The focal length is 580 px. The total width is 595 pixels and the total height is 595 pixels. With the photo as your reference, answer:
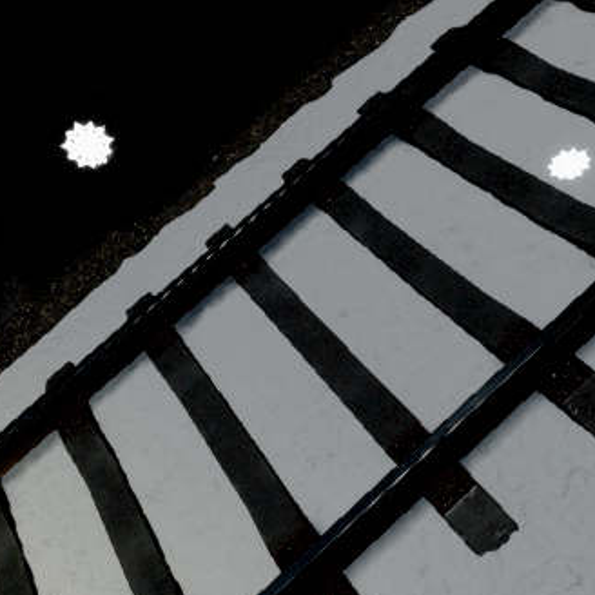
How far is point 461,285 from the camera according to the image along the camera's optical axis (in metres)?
3.22

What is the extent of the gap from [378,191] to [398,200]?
0.62ft

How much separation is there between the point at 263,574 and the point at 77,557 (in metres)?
1.27

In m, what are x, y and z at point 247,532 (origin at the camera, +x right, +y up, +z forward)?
(-0.25, -1.26, 3.04)

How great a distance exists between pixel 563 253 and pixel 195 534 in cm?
257

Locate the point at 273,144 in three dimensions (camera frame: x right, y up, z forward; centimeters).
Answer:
(-16, 125, 507)

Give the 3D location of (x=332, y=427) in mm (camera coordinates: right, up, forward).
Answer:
(207, -725, 3160)

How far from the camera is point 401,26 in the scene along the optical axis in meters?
5.17

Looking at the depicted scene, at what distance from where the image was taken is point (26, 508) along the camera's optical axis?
3.89 m

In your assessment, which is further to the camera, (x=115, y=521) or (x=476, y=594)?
(x=115, y=521)

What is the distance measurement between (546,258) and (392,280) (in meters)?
0.92

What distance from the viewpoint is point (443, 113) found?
4.13 metres

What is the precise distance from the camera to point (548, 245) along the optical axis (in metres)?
3.15

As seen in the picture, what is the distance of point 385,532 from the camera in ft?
8.77

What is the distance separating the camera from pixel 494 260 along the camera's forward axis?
10.7 ft

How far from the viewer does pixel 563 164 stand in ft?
5.14

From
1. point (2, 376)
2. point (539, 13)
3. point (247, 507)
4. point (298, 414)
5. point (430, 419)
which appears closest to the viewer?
point (430, 419)

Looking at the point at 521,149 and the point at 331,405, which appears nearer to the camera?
the point at 331,405

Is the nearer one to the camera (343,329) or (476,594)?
(476,594)

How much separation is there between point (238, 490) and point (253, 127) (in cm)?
327

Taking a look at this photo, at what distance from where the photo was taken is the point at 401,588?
2491 mm

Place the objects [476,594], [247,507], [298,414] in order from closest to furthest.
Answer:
[476,594] < [247,507] < [298,414]

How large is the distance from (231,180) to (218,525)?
288 cm
